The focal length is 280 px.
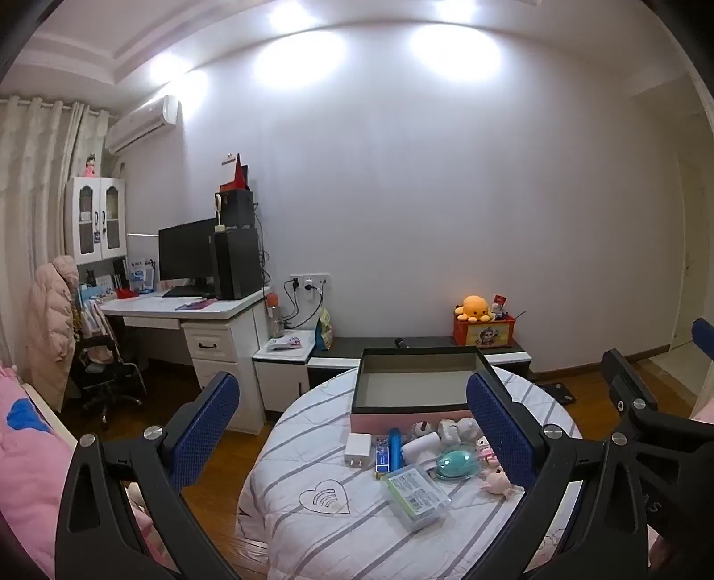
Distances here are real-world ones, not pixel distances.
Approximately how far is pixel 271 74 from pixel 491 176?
1.574 meters

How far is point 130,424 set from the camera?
3.923 ft

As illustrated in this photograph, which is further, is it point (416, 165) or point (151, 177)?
point (151, 177)

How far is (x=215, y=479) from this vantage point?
3.134ft

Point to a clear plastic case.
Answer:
(415, 495)

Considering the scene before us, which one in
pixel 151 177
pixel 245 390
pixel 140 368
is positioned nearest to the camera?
pixel 245 390

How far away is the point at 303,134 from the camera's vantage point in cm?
143.3

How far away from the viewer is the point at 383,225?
1.496 m

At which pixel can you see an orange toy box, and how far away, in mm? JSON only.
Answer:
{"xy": [484, 328], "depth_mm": 1331}

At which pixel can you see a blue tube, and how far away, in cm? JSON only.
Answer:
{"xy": [394, 449], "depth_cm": 36.1}

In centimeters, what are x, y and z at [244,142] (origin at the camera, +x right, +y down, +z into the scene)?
(-68.1, -96.8, 148.4)

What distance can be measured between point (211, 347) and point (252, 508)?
100.9 cm

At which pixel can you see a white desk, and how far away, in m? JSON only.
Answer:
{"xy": [188, 312], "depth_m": 1.167}

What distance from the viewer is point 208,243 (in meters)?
1.473

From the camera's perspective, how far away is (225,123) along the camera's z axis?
57.74 inches

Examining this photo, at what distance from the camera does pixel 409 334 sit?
5.286 ft

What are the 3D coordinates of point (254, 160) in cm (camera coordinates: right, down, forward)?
(-60.0, -83.2, 150.1)

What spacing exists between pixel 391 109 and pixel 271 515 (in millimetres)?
1778

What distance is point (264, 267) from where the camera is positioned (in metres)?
1.639

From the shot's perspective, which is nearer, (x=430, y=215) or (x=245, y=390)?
(x=245, y=390)

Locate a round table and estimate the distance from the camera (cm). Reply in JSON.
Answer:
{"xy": [313, 527], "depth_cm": 24.1}

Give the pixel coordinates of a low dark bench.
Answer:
(378, 342)

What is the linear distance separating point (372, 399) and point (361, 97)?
1.612 m
